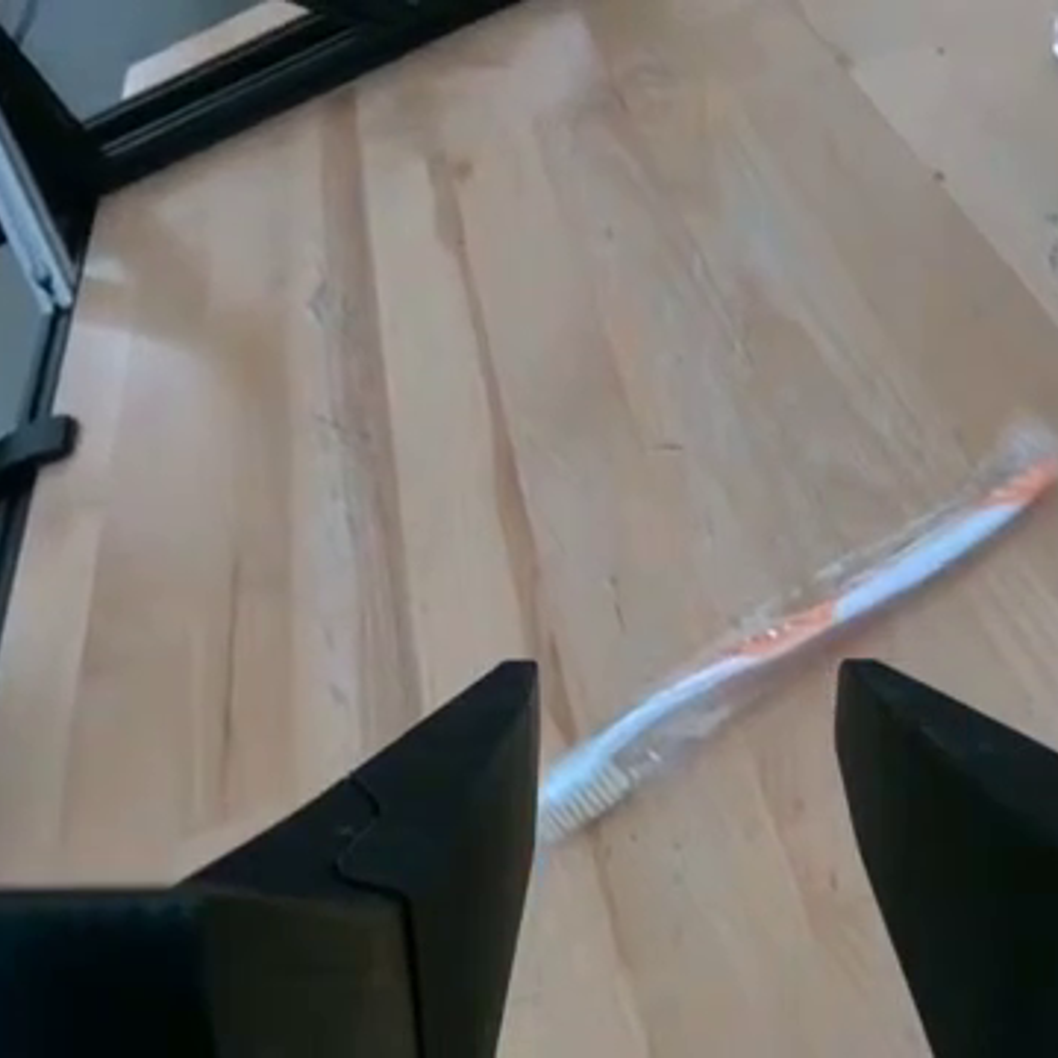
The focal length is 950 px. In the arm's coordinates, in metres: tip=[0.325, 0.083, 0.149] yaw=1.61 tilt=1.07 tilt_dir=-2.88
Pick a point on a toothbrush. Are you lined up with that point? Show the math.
Toothbrush: pixel (606, 765)
Where the gripper would land, going straight down: (879, 984)
Gap right in the picture ≈ -0.065 m
Gap up in the picture ≈ 0.062 m
Picture right, in the arm's axes = (cos(yaw), sin(yaw)) = (cos(1.61), sin(1.61)) = (-0.039, 0.999)
Picture up, in the arm's axes = (-sin(yaw), cos(yaw)) = (-0.999, -0.039)
Move = gap right × picture right + gap up × picture up = -0.065 × (-0.039, 0.999) + 0.062 × (-0.999, -0.039) = (-0.059, -0.067) m
Goal = tip + move = (0.325, 0.083) + (-0.059, -0.067) = (0.266, 0.016) m
Length of the move = √((-0.059)² + (-0.067)²) = 0.089 m
Lined up (within 0.02 m)? 0.089 ≥ 0.02, so no
